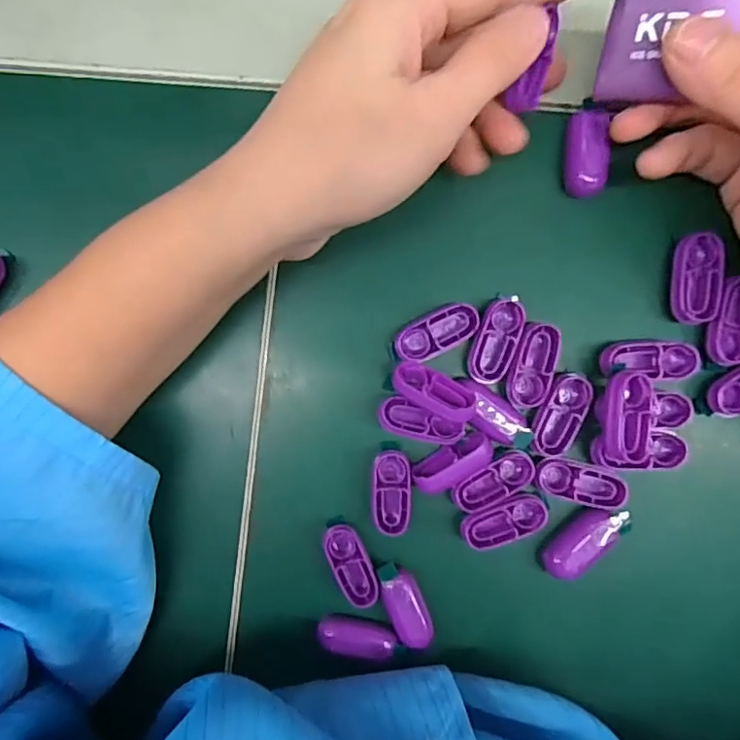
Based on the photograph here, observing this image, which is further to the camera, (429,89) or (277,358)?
(277,358)

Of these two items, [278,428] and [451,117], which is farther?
[278,428]

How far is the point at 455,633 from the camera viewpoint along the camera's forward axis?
0.246 metres

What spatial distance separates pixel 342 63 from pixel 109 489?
15.9cm

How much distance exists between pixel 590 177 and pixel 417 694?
0.207 meters

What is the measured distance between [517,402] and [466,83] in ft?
0.392

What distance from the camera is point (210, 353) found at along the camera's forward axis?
22.9 centimetres

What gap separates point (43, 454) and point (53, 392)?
2.3 centimetres

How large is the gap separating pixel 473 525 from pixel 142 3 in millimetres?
256

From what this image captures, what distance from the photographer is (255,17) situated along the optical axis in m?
0.226

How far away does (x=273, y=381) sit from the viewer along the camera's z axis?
0.234 meters

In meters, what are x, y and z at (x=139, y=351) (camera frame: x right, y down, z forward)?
(-0.075, -0.006, 0.169)

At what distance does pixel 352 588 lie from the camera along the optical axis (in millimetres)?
231

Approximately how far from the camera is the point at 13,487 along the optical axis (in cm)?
16.8

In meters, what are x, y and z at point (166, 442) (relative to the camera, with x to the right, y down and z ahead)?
(-0.089, 0.031, 0.229)

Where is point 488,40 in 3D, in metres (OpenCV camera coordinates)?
(0.034, -0.102, 0.181)

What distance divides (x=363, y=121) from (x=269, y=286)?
0.294 ft

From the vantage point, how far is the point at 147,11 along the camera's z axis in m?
0.224

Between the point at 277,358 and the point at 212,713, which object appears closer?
the point at 212,713

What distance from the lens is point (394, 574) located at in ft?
0.763

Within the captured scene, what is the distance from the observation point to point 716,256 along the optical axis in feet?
0.774
